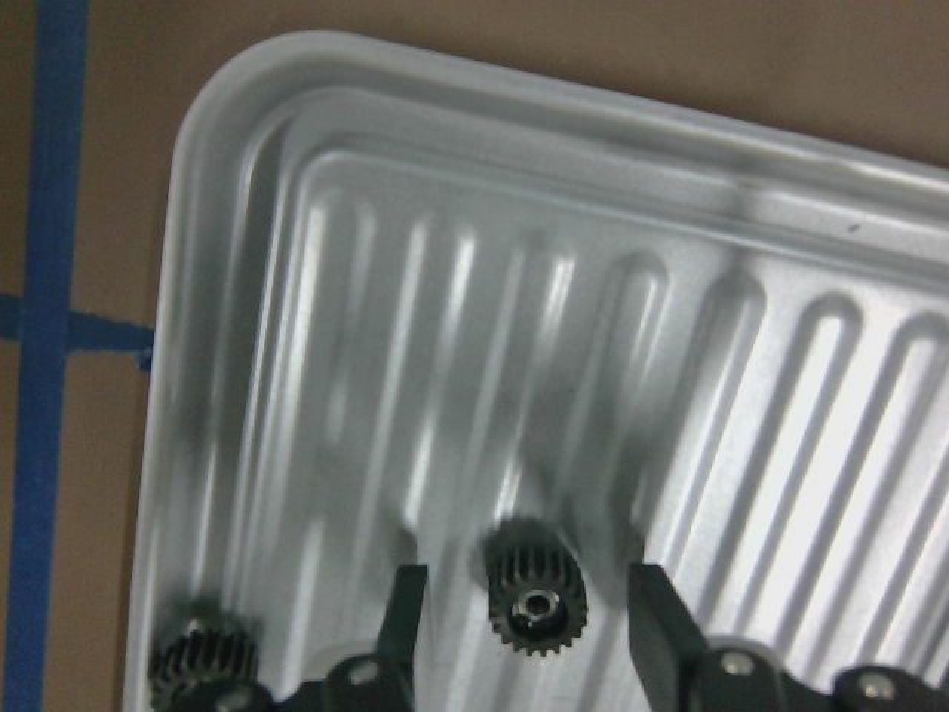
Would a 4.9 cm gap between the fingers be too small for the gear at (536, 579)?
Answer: No.
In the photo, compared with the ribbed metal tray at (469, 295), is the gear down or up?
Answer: down
